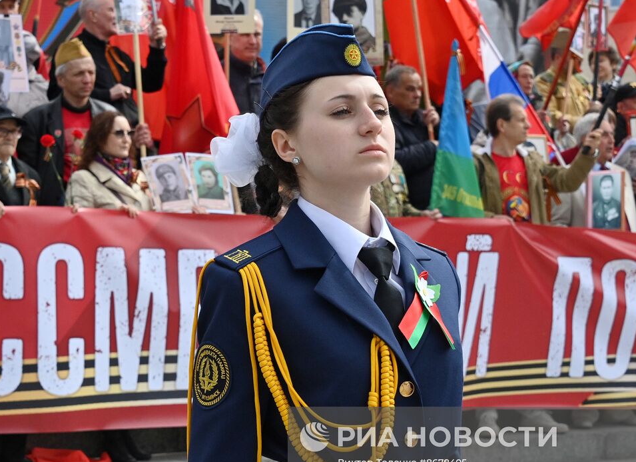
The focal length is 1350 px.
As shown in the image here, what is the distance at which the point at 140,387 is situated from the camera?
728cm

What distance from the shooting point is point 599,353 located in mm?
8905

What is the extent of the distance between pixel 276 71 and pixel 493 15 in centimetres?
1832

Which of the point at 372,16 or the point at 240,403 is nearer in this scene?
the point at 240,403

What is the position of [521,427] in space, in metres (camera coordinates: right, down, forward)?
(1.32, 1.28, 8.83)

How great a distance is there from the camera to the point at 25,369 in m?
6.90

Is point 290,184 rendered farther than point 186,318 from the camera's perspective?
No

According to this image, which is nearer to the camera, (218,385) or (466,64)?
(218,385)

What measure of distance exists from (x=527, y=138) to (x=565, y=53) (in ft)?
6.79

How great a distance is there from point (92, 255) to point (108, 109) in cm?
137

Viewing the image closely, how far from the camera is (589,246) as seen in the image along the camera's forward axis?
8.87 m

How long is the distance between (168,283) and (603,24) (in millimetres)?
6591

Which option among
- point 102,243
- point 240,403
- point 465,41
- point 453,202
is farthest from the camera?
point 465,41

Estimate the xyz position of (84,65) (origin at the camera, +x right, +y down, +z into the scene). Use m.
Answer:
(-1.41, -1.00, 8.16)

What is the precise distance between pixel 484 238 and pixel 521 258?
31 cm

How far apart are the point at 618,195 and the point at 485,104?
147cm

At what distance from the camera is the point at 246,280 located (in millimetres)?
2665

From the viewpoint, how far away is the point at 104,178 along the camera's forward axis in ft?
24.8

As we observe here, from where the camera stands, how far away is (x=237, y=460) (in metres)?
2.59

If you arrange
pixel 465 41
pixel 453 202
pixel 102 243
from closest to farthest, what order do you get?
pixel 102 243, pixel 453 202, pixel 465 41

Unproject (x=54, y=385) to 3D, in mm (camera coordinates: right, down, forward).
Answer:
(-1366, 800, 6984)

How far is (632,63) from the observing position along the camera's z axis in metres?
10.9

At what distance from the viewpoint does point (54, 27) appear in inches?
657
